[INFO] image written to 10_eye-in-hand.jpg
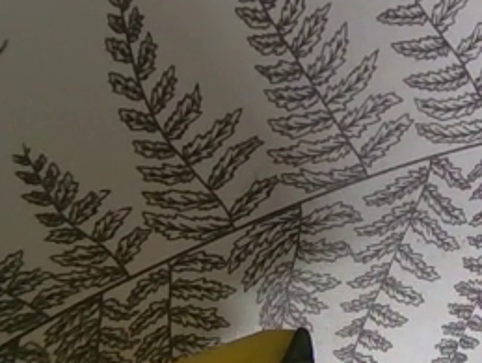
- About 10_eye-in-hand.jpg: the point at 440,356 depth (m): 0.125
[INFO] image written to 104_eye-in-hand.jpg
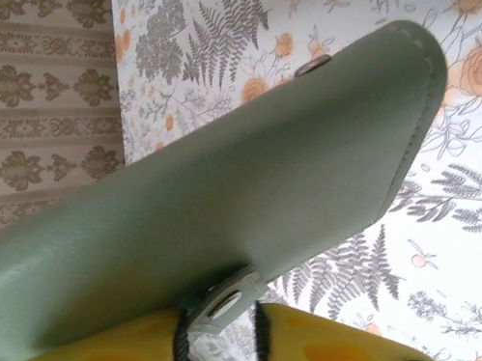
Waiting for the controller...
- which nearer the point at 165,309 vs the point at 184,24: point at 165,309
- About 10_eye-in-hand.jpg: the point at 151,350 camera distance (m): 0.103
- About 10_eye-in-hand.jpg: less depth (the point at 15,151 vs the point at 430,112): point at 15,151
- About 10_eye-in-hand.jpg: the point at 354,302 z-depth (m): 0.114
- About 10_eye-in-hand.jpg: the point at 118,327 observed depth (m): 0.101
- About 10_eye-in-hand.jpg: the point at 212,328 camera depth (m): 0.106
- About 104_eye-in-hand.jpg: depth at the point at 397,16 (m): 0.230
